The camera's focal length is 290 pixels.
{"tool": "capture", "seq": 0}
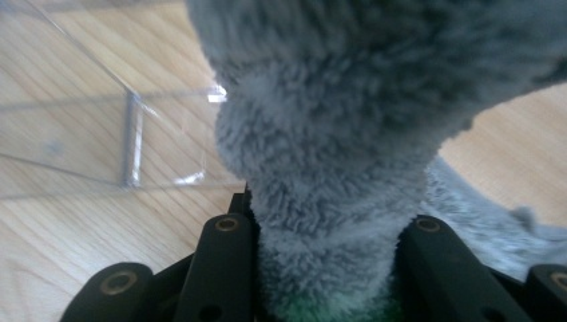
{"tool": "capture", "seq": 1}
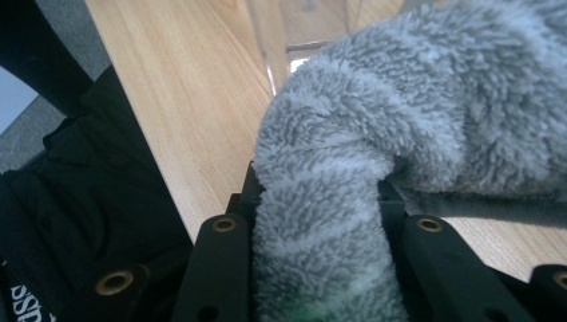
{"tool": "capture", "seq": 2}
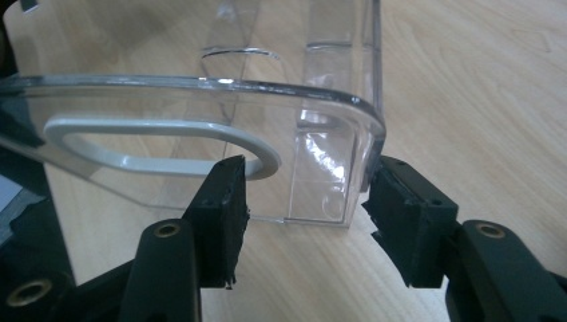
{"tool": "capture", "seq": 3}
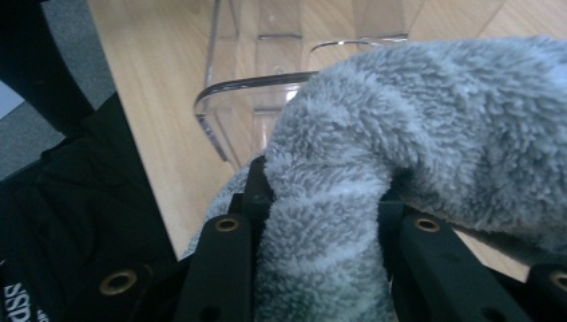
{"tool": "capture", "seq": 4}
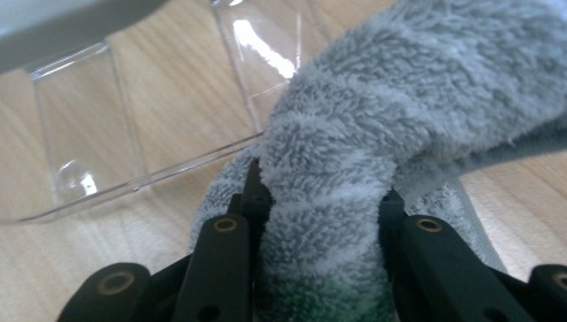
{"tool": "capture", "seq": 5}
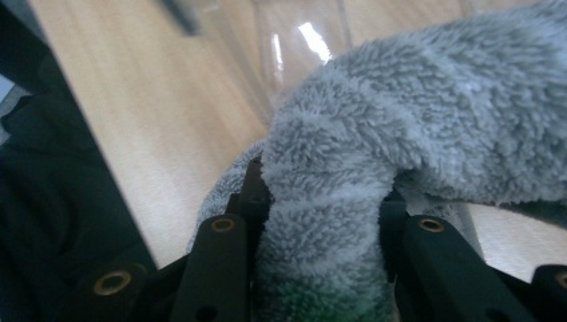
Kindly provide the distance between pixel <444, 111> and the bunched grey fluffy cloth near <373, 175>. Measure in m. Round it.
0.02 metres.
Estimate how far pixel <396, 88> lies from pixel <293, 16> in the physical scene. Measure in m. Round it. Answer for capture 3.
0.26 metres.
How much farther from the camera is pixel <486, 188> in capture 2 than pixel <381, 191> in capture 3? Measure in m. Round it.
0.11 metres.
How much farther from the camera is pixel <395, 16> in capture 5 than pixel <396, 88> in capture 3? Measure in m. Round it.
0.07 metres.
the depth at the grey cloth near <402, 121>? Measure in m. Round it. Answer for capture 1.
0.08 metres.
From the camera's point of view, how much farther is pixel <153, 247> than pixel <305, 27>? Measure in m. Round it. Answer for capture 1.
0.06 metres.
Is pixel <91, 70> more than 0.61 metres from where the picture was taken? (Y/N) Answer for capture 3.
Y.
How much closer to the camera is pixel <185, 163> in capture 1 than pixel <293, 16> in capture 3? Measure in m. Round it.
0.11 metres.
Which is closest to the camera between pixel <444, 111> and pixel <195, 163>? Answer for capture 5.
Pixel <444, 111>.
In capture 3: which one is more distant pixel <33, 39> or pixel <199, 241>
Pixel <33, 39>.
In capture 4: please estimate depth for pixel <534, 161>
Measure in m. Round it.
0.12 metres.
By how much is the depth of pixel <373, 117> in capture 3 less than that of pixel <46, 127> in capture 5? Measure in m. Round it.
0.19 metres.
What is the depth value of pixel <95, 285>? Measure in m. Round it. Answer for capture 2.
0.06 metres.
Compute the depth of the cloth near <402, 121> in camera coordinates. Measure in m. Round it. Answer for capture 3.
0.07 metres.
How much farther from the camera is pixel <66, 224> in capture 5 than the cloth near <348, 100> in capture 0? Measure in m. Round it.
0.18 metres.
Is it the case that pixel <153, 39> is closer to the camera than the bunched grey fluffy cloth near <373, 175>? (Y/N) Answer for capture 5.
N.
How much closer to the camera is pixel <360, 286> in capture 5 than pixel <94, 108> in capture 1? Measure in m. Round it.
0.23 metres.
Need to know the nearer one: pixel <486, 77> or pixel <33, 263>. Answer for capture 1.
Pixel <486, 77>.
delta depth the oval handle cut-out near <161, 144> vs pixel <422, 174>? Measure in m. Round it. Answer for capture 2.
0.05 metres.
